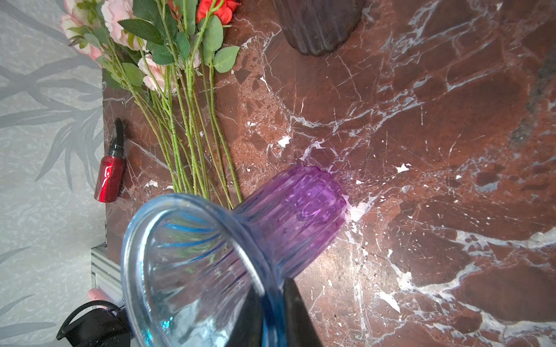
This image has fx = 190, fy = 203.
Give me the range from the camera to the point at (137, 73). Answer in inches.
The camera is separated from the point at (137, 73) by 14.4 in.
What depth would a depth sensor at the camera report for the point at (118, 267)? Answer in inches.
The camera is separated from the point at (118, 267) by 21.8 in.
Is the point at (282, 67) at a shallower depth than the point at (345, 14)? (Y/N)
N
